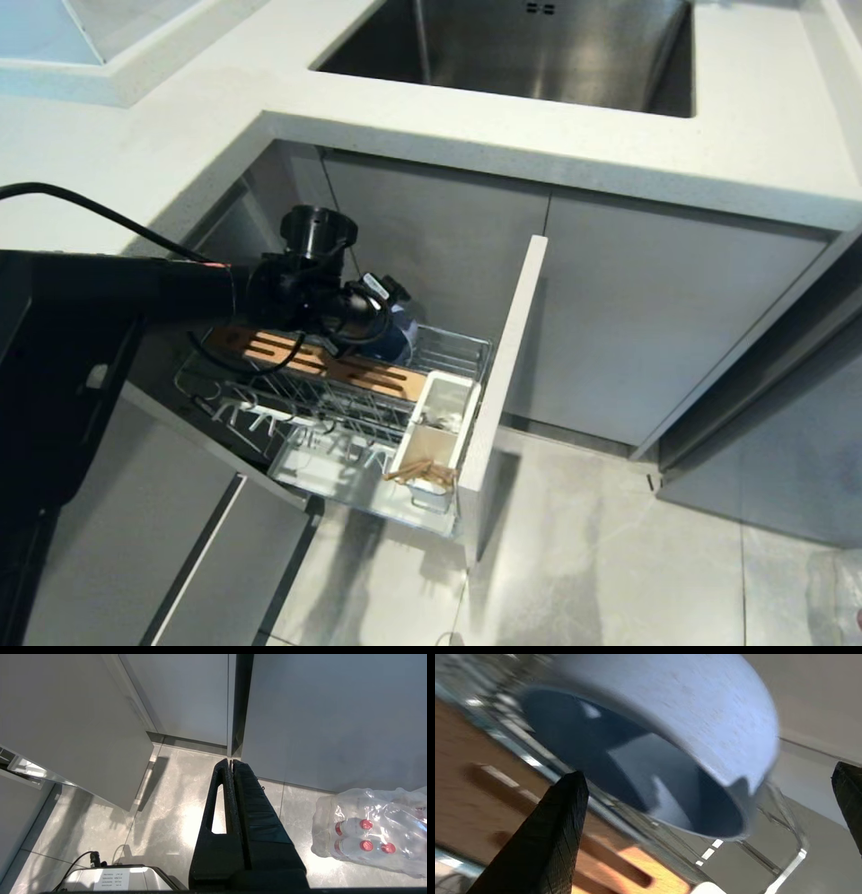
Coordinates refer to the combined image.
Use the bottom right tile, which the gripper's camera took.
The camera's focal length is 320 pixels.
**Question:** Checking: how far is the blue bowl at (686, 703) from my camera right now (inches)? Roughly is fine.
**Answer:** Depth: 3 in.

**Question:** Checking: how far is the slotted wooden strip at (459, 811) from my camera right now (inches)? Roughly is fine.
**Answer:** Depth: 5 in.

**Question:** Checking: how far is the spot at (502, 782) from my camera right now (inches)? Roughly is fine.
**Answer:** Depth: 5 in.

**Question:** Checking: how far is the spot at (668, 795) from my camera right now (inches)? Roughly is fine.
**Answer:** Depth: 7 in.

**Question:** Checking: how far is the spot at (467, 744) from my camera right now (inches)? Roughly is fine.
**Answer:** Depth: 5 in.

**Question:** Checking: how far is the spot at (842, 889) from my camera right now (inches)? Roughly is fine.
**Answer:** Depth: 8 in.

